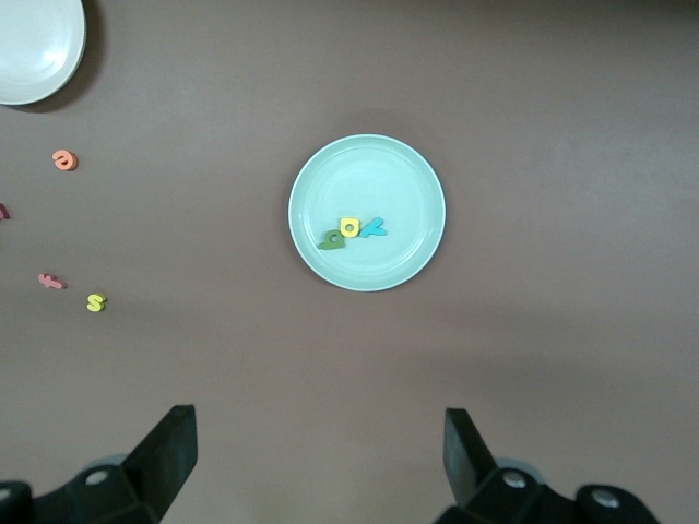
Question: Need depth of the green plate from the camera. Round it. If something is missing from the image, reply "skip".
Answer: around 0.54 m

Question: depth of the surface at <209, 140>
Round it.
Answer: around 0.55 m

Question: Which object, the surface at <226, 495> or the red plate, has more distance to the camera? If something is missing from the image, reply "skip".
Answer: skip

